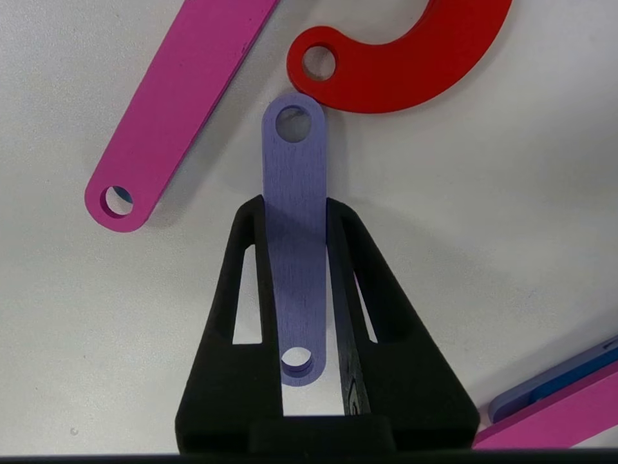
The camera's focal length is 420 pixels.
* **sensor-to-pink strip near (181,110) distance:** 110 millimeters.
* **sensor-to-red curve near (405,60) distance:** 114 millimeters.
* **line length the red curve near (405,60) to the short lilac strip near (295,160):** 40 millimeters.
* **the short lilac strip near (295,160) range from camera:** 116 millimeters.
